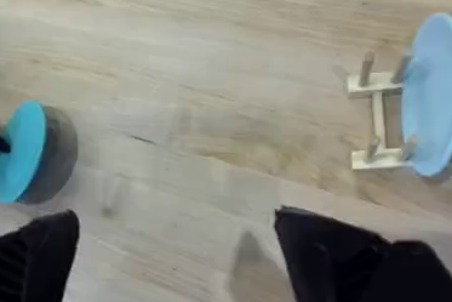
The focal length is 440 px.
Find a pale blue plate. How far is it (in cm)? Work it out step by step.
Pixel: (436, 84)
Opposite edges: (428, 175), (444, 14)
Size in the image = √((444 − 428)² + (175 − 14)²) = 162 px
True size ≈ 10.9 cm
Distance from the camera = focal length × true size ÷ size in the image = 440 × 10.9 ÷ 162 = 29.6 cm
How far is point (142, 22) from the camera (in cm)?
48.7
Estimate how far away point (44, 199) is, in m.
0.494
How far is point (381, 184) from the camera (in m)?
0.382
